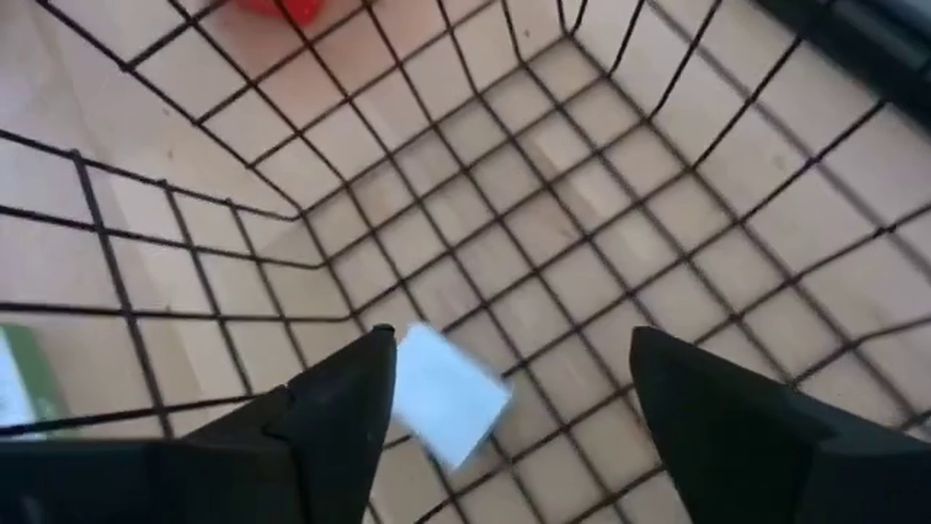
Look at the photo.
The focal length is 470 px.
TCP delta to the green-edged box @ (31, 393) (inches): left: 8.4, down: 3.1 and forward: 3.4
